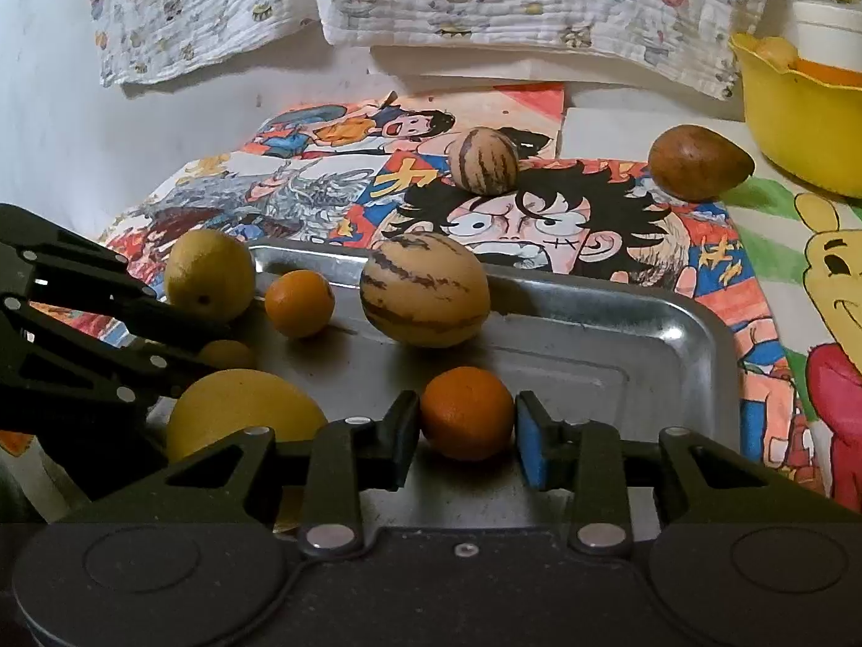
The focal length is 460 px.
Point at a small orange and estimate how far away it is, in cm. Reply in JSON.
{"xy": [466, 409], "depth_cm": 13.4}
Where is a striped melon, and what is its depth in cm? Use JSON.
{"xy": [425, 289], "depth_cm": 18.0}
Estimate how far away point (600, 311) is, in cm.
20.7
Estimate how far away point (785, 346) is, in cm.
17.5
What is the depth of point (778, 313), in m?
0.19
